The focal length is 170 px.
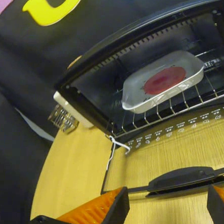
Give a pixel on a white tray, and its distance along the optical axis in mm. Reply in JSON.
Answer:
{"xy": [138, 92], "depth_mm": 300}

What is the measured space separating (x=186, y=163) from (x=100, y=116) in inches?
6.75

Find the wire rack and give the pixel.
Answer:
(191,99)

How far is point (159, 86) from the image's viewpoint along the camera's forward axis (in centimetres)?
26.6

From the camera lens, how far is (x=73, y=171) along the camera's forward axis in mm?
421

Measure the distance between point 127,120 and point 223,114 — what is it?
167 mm

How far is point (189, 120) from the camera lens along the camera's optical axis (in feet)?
0.853

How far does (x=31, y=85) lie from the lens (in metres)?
0.841

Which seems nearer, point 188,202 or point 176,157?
point 188,202

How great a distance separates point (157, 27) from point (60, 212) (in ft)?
1.582

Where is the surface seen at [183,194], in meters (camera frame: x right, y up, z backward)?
(0.086, -0.124, -0.177)

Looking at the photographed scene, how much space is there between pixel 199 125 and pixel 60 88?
0.237 m

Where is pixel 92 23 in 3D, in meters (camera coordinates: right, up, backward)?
(-0.118, 0.423, -0.608)

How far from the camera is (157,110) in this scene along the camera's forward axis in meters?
0.264

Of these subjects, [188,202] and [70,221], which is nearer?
[70,221]

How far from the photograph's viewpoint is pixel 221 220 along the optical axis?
6.9 cm

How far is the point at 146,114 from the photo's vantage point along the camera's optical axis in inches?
10.89

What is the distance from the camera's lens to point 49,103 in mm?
900

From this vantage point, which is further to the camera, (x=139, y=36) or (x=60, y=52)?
(x=60, y=52)
